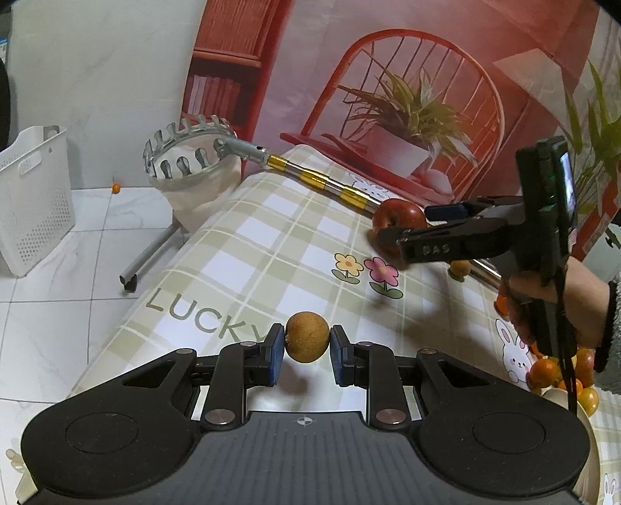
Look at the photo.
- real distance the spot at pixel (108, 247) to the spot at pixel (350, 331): 850 millimeters
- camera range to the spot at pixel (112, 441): 43 millimeters
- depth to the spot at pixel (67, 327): 540 millimeters
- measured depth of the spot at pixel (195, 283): 201 millimeters
